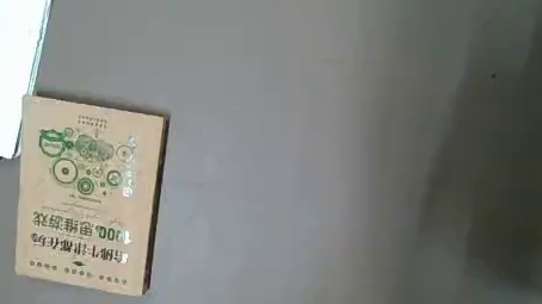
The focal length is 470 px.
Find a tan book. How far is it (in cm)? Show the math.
Location: (92, 194)
Edges: (75, 286), (96, 104)
Apparent size = sqrt((96 - 75)**2 + (286 - 104)**2) = 183 px
Actual size ~ 23.3 cm
Distance = focal length * actual size / apparent size = 470 * 23.3 / 183 = 59.8 cm
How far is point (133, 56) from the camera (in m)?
0.55
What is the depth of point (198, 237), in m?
0.59
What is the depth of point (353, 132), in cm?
55.1
